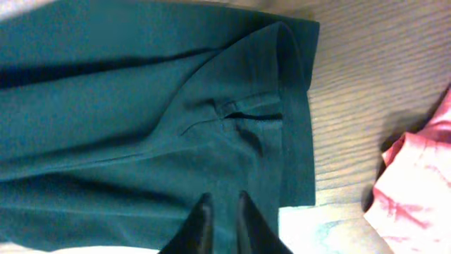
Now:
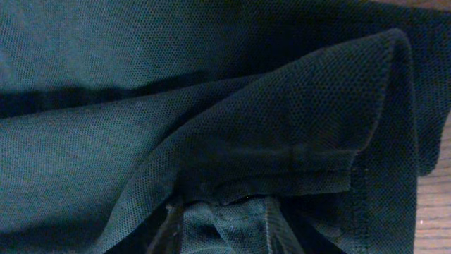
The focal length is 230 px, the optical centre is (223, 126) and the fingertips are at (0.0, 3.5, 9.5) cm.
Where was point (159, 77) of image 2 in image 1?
[184, 50]
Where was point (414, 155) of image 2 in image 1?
[302, 79]
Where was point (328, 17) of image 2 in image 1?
[259, 23]
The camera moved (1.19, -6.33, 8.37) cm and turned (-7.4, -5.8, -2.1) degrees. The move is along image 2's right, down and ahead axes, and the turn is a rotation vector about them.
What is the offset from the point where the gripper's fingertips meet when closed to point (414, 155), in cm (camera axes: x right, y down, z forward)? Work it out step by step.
Same point in image 1: (302, 79)
Lens distortion: small
Corrected for the turn = (302, 79) rotated by (7.4, 5.8, 2.1) degrees = (335, 48)
Parallax in y = 48 - 155 = -107 px
Pixels from centre = 48 - 126 = -78 px
Depth = (focal length · move down - pixels from centre · move ahead) / parallax = (230 · (-6.33) - (-78) · 8.37) / (-107) = (-1455.9 - (-652.86)) / (-107) = -803.04 / (-107) = 7.5 cm
Right of the camera = (x - centre x) · depth / focal length = (414 - 223) · 7.5 / 230 = 6.2 cm
Down from the camera = (y - centre y) · depth / focal length = (155 - 126) · 7.5 / 230 = 0.9 cm
From the fingertips = (right, down, depth) - fingertips = (6.2, 0.9, 7.5) - (0.0, 3.5, 9.5) = (6.2, -2.6, -2.0) cm
Is that point where the fingertips would close? no
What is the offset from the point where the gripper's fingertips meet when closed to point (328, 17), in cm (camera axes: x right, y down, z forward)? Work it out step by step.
Same point in image 1: (259, 23)
Lens distortion: small
Corrected for the turn = (259, 23) rotated by (7.4, 5.8, 2.1) degrees = (292, -16)
Parallax in x = 292 - 328 = -36 px
Pixels from centre = 292 - 223 = 69 px
Depth = (focal length · move right - pixels from centre · move ahead) / parallax = (230 · 1.19 - 69 · 8.37) / (-36) = (273.7 - 577.53) / (-36) = -303.83 / (-36) = 8.4 cm
Right of the camera = (x - centre x) · depth / focal length = (328 - 223) · 8.4 / 230 = 3.8 cm
Down from the camera = (y - centre y) · depth / focal length = (17 - 126) · 8.4 / 230 = -4.0 cm
From the fingertips = (right, down, depth) - fingertips = (3.8, -4.0, 8.4) - (0.0, 3.5, 9.5) = (3.8, -7.5, -1.1) cm
Is that point where the fingertips would close? no
